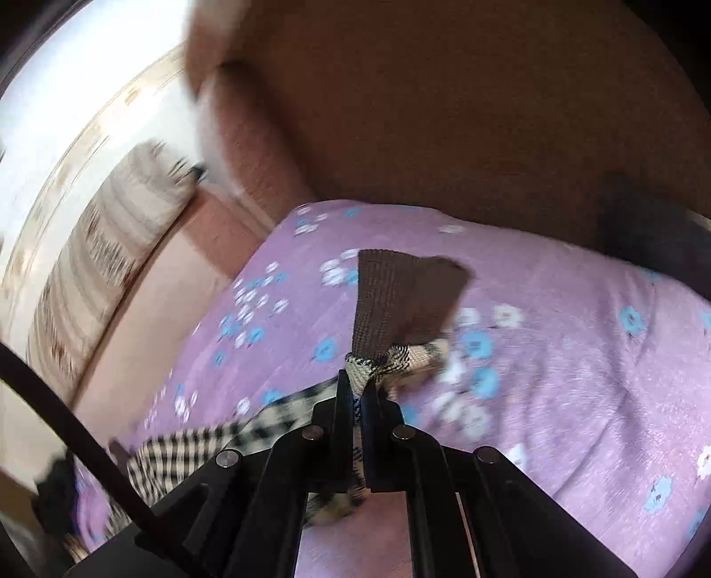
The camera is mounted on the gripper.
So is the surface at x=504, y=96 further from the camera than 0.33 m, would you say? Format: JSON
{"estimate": false}
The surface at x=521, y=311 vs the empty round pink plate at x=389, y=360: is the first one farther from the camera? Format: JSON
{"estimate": null}
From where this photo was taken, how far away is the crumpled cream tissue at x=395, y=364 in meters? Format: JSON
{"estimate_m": null}
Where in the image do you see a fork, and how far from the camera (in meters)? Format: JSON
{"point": null, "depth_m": null}
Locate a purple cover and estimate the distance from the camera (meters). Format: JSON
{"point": [555, 355], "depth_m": 0.121}
